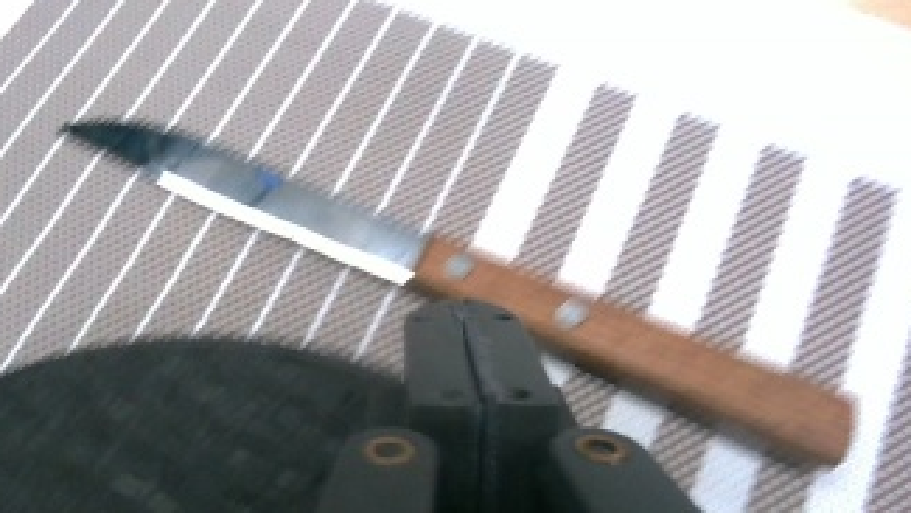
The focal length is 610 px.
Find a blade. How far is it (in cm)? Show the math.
Pixel: (197, 169)
Opposite edges: (232, 218), (254, 166)
Size in pixels = √((254 - 232)² + (218 - 166)²) = 56 px
Real size ≈ 1.5 cm
Depth = focal length · real size / size in pixels = 610 · 1.5 / 56 = 16.3 cm
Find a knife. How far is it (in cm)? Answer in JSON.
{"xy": [716, 385], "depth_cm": 12.7}
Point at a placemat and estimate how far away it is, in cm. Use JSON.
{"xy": [15, 256], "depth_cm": 15.6}
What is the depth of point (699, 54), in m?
0.17
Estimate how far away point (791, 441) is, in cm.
12.4
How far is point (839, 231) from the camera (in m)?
0.15
